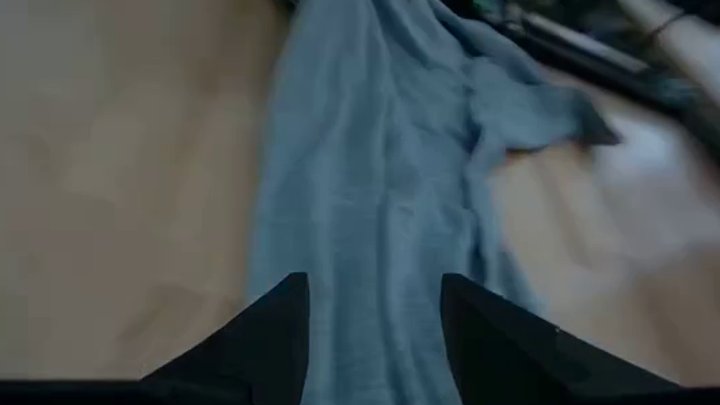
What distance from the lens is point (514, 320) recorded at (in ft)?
0.264

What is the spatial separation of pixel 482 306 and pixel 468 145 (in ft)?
0.788

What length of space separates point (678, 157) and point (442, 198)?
1.341ft

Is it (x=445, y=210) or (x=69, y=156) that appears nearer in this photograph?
(x=69, y=156)

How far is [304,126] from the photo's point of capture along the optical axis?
279 mm

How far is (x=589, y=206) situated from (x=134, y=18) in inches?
14.46

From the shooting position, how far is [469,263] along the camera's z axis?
240mm

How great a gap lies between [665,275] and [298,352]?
0.346 m

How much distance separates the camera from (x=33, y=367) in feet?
0.450

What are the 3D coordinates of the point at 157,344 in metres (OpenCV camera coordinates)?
(-0.075, 0.053, 0.159)

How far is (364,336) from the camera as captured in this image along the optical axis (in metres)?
0.192

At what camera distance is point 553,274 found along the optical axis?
0.285 m

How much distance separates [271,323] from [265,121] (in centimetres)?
21.5

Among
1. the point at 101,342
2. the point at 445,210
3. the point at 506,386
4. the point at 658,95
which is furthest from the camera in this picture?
the point at 658,95

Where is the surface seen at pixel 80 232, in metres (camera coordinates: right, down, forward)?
(-0.116, 0.012, 0.176)

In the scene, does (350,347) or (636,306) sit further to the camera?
(636,306)

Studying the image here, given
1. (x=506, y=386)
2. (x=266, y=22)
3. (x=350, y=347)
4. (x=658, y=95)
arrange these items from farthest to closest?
(x=658, y=95), (x=266, y=22), (x=350, y=347), (x=506, y=386)

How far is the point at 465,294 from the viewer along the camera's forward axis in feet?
0.306

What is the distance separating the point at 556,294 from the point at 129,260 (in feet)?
0.777

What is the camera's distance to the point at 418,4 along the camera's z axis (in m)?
0.352

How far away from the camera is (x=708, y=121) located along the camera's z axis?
606 mm

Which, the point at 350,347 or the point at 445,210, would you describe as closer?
the point at 350,347

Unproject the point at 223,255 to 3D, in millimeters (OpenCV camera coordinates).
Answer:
(-62, 24, 196)
